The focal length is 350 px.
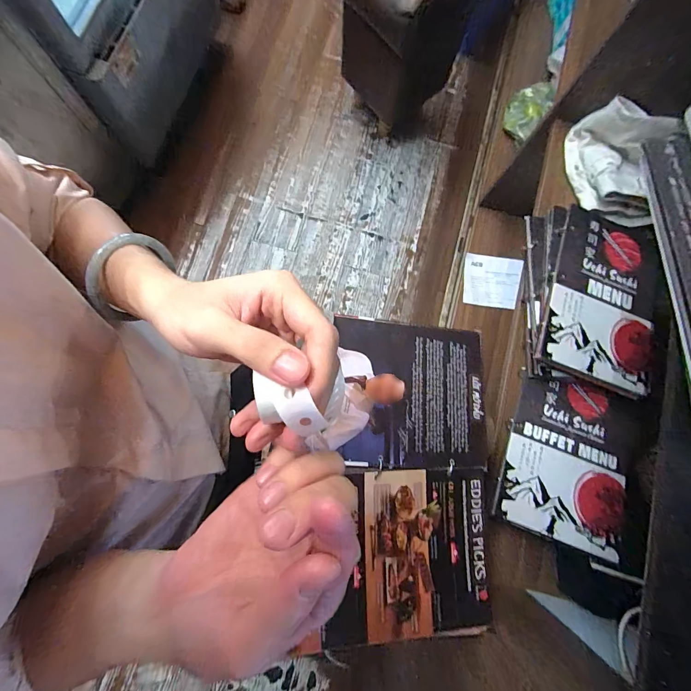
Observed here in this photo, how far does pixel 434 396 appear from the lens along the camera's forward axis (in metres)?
0.49

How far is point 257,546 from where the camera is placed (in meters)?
0.20

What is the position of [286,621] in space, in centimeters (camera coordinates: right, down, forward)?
(-2.4, 11.1, 14.2)

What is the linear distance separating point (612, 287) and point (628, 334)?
86 millimetres

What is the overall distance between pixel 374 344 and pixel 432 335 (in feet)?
0.29

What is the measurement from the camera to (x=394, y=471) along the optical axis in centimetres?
45.1

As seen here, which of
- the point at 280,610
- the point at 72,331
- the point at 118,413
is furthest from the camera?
the point at 118,413

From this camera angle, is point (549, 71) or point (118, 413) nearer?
point (118, 413)

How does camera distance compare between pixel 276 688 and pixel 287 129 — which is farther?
pixel 287 129

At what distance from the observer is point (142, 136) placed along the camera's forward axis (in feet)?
2.90

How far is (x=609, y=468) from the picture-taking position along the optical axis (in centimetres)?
58.4

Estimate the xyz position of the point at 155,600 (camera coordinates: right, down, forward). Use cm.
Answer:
(-10.9, 14.5, 20.2)

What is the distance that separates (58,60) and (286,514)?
101.4 cm

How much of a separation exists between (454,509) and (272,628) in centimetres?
37.7

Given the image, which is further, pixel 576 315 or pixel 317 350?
pixel 576 315

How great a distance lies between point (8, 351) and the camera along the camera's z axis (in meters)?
0.20

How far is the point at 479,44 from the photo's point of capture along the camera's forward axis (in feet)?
4.32

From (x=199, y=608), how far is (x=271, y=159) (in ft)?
4.23

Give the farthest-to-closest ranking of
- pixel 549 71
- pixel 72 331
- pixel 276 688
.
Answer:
1. pixel 549 71
2. pixel 276 688
3. pixel 72 331

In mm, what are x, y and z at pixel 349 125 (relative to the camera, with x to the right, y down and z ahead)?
(15, -766, 1228)

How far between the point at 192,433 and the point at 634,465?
67.6 centimetres

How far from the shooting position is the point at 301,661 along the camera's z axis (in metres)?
0.95

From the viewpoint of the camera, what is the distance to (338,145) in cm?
120.4
